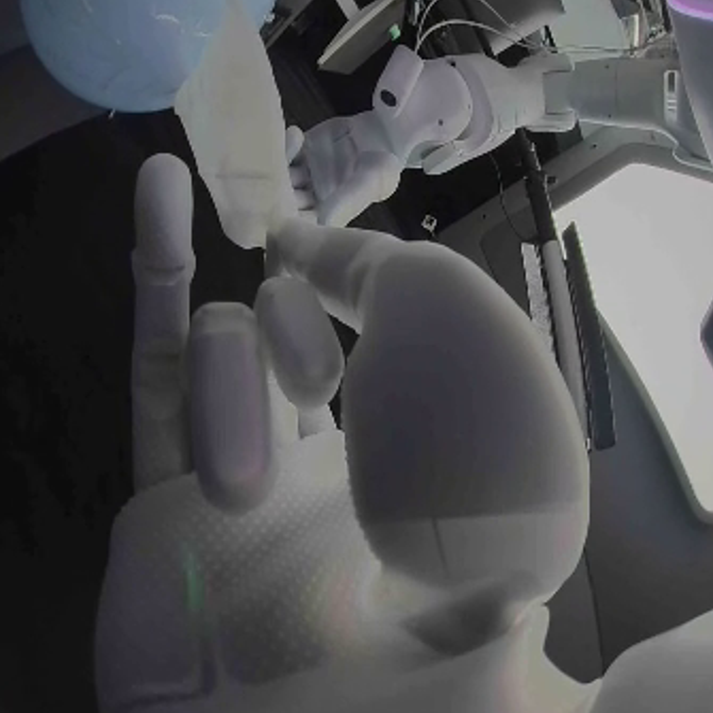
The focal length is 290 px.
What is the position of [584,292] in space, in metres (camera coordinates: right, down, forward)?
(0.432, -0.080, 0.439)

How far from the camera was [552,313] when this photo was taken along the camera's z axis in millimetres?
494

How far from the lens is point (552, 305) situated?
498 millimetres

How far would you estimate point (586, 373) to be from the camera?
1.408 ft

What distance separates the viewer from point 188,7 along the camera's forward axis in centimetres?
7.7

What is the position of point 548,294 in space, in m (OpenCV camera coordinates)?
(0.394, -0.089, 0.507)

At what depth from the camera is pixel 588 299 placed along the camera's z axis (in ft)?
1.410

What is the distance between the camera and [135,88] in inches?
3.80

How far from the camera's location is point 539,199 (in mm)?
542

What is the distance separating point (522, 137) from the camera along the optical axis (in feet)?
1.725

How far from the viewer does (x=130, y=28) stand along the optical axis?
0.068 meters

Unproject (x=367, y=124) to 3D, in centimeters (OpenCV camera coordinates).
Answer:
(1.2, -17.5, 23.4)
